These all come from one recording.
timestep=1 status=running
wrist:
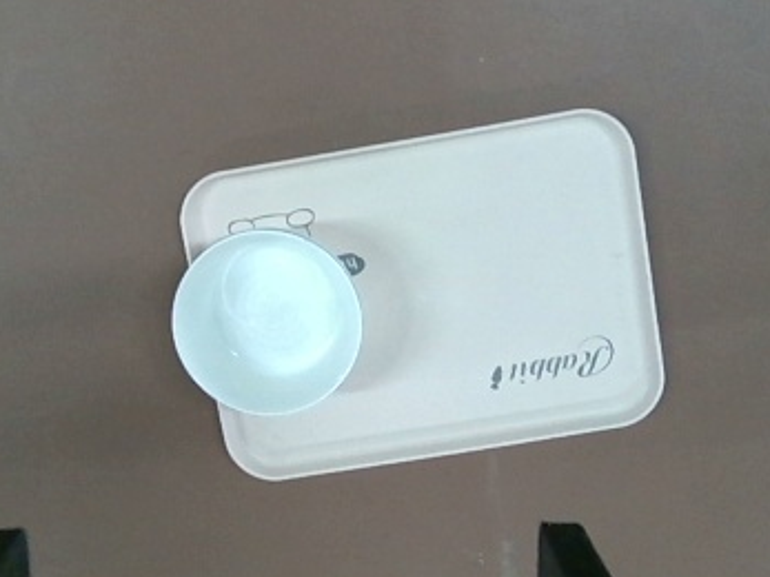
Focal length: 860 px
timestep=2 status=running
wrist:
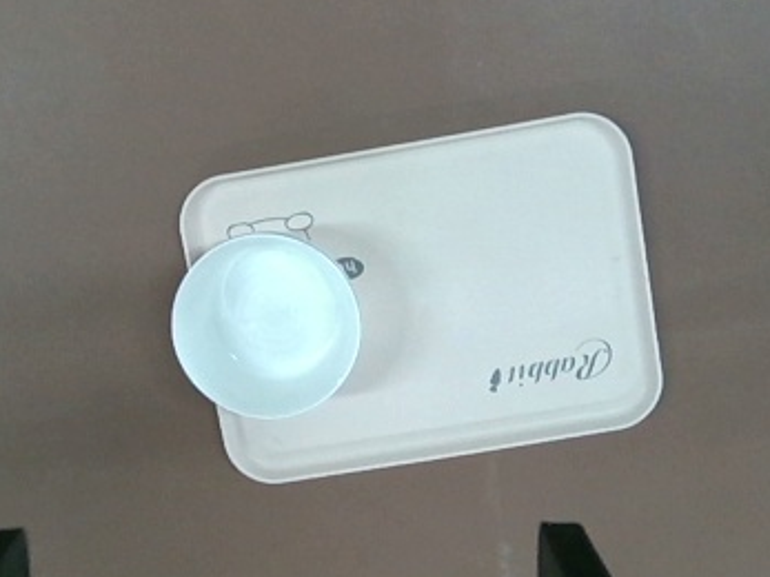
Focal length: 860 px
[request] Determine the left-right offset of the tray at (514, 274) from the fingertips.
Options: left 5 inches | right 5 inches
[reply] right 5 inches
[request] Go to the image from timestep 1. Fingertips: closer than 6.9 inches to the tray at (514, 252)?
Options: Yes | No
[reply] No
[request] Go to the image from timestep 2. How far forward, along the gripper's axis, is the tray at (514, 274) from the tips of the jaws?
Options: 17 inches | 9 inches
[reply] 17 inches
